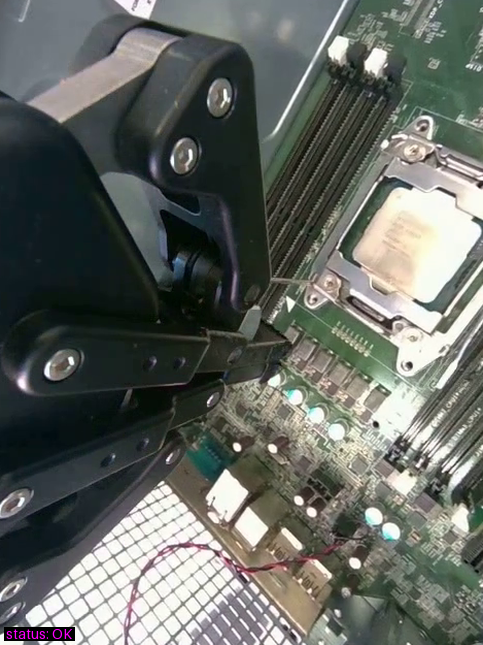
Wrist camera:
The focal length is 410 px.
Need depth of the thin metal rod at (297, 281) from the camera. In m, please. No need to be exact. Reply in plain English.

Its depth is about 0.21 metres.

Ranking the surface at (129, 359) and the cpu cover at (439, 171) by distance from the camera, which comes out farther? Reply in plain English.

I think the cpu cover at (439, 171).

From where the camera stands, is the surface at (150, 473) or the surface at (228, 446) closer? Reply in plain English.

That would be the surface at (150, 473).

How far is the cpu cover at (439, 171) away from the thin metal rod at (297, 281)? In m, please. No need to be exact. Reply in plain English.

Roughly 0.08 metres.

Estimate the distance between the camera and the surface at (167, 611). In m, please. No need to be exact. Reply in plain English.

I'd say 0.16 metres.

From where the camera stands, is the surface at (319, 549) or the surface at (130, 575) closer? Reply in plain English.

The surface at (130, 575), by the look of it.

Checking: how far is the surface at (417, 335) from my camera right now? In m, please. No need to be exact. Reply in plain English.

About 0.18 metres.

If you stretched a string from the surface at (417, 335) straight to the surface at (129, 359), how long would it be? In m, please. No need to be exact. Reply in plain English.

Best guess: 0.14 metres.

